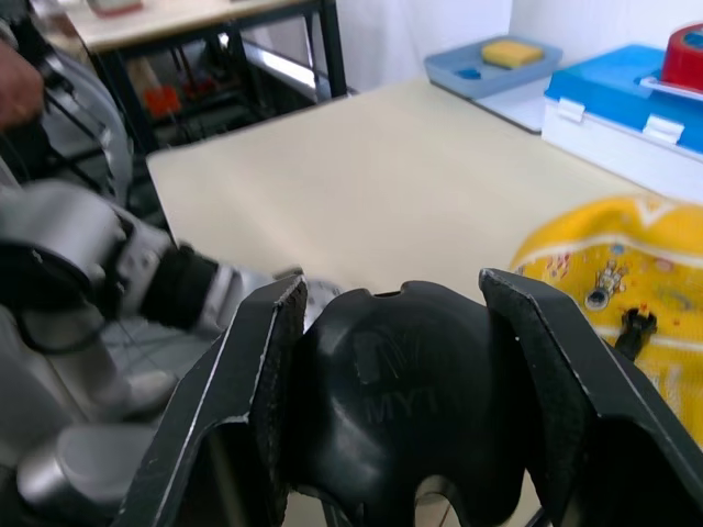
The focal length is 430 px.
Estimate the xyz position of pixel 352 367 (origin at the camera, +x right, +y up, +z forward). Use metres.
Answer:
(0.000, -0.019, 0.074)

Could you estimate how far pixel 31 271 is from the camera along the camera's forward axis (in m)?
0.256

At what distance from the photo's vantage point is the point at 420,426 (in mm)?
67

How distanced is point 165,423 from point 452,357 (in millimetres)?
46

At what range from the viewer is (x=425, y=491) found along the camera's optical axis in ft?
0.214

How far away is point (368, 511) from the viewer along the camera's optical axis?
0.063 meters

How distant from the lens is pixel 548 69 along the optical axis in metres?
0.808

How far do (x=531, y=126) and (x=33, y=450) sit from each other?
2.526 feet

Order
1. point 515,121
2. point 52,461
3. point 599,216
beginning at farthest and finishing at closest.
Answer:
point 515,121
point 52,461
point 599,216

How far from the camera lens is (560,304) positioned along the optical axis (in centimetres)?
7.3

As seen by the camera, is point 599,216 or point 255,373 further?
point 599,216

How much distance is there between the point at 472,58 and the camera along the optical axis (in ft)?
2.888

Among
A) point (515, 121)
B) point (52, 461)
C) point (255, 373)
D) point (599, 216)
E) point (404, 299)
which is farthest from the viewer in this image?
point (515, 121)

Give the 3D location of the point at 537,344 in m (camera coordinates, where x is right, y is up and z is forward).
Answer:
(0.031, -0.014, 0.072)

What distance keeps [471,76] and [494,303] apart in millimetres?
834

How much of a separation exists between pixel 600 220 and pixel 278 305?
10.80 inches

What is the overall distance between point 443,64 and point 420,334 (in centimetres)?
89.7

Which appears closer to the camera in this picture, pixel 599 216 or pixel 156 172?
pixel 599 216

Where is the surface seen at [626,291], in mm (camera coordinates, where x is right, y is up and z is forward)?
(190, -22, 293)

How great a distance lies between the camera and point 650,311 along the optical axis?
11.35 inches

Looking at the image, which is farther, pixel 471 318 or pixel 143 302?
pixel 143 302

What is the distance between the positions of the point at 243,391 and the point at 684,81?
0.663m

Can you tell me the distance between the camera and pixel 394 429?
0.218 feet
